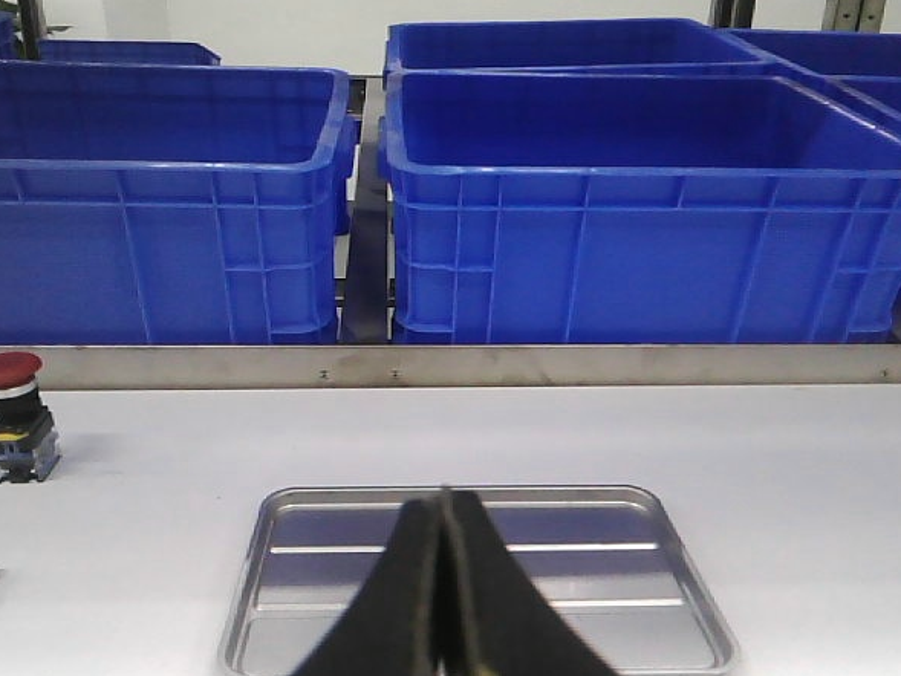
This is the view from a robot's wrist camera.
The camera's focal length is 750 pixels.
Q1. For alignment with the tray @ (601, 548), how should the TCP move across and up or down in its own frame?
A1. Right 9.3 cm; down 17.8 cm

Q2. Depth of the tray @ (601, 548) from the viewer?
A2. About 41.4 cm

